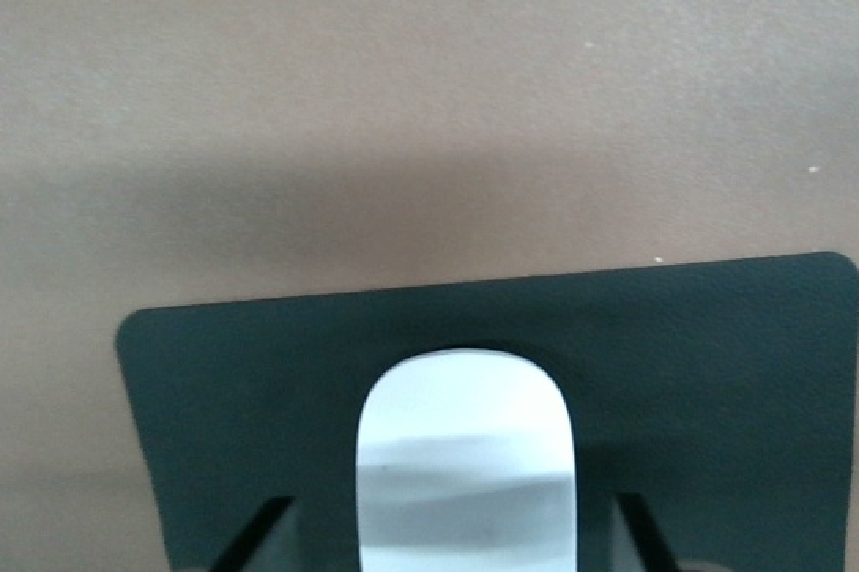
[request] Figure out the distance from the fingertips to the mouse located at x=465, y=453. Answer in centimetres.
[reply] about 2.1 cm
